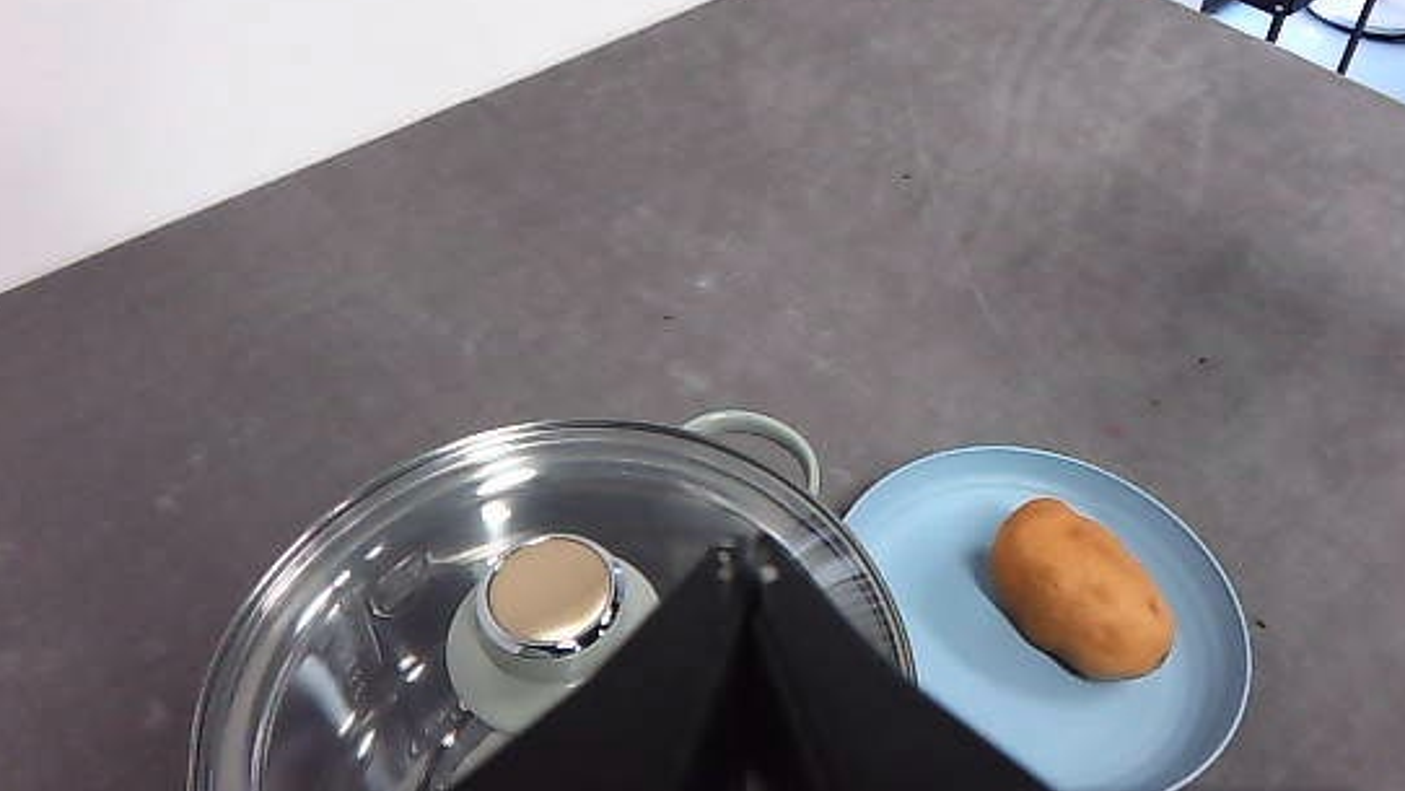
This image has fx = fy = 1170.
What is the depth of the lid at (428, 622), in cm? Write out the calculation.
Physical size ≈ 23.0 cm
Edge pixels: (209, 679), (834, 517)
Apparent size = √((834 - 209)² + (679 - 517)²) = 646 px
Distance = focal length × physical size / apparent size = 1170 × 23.0 / 646 = 41.7 cm
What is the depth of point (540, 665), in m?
0.36
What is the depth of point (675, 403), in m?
0.69
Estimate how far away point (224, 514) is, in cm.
62.5
